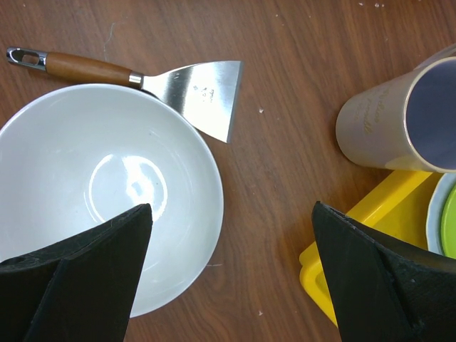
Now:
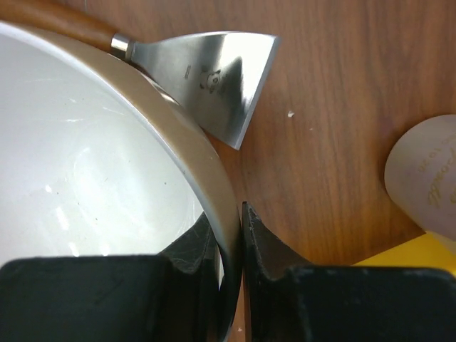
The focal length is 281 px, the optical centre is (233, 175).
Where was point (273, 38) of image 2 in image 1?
[239, 62]
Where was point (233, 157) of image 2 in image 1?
[226, 149]
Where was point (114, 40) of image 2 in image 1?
[131, 77]
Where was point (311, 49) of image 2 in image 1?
[264, 66]
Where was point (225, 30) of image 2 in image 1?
[205, 62]
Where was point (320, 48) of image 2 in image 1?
[270, 64]
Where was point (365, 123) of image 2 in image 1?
[313, 108]
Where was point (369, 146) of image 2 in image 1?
[320, 123]
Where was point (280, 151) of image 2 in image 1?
[259, 138]
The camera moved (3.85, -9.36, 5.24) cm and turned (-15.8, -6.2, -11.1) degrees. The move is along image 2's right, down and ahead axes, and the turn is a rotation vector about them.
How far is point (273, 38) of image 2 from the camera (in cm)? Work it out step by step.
Match in image 1: (239, 62)
Lens distortion: small
Corrected for the turn = (239, 62) rotated by (15.8, 6.2, 11.1) degrees = (308, -37)
Disparity in y = -37 − 38 = -75 px
Pixels from centre = -37 − 175 = -212 px
Depth = (focal length × move down − pixels from centre × move ahead) / disparity = (281 × (-9.36) − (-212) × 5.24) / (-75) = (-2630.16 − (-1110.88)) / (-75) = -1519.28 / (-75) = 20.3 cm
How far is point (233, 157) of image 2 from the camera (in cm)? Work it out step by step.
Match in image 1: (226, 149)
Lens distortion: small
Corrected for the turn = (226, 149) rotated by (15.8, 6.2, 11.1) degrees = (270, 69)
Disparity in y = 69 − 157 = -88 px
Pixels from centre = 69 − 175 = -106 px
Depth = (focal length × move down − pixels from centre × move ahead) / disparity = (281 × (-9.36) − (-106) × 5.24) / (-88) = (-2630.16 − (-555.44)) / (-88) = -2074.72 / (-88) = 23.6 cm
